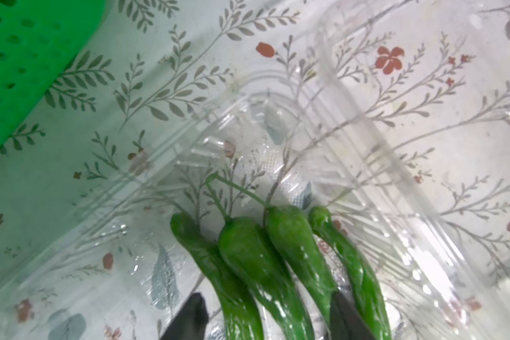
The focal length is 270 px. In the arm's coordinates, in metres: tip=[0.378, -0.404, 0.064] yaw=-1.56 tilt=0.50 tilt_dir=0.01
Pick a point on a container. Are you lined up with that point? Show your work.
Container: at (295, 134)
Going straight down, the gripper lands at: (264, 278)
Error right in the picture ~ 0.016 m
Error up in the picture ~ 0.062 m
Picture right, in the arm's axes = (cos(yaw), sin(yaw)) = (cos(-1.56), sin(-1.56)) = (0.011, -1.000)
Picture up, in the arm's axes = (-sin(yaw), cos(yaw)) = (1.000, 0.011)
Move = error right * picture right + error up * picture up = 0.016 * (0.011, -1.000) + 0.062 * (1.000, 0.011) = (0.062, -0.015) m
New position = tip + move = (0.378, -0.404) + (0.062, -0.015) = (0.440, -0.419) m
Distance to move = sqrt(0.062**2 + (-0.015)**2) = 0.064 m
Lined up (within 0.02 m)? 0.064 >= 0.02, so no
